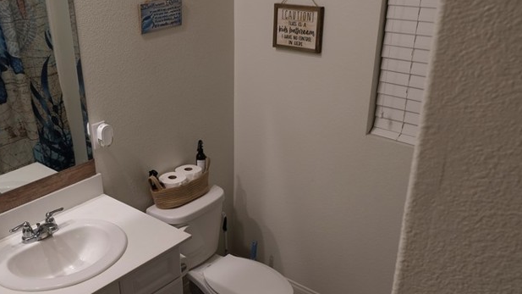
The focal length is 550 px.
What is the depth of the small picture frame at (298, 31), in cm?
257.1
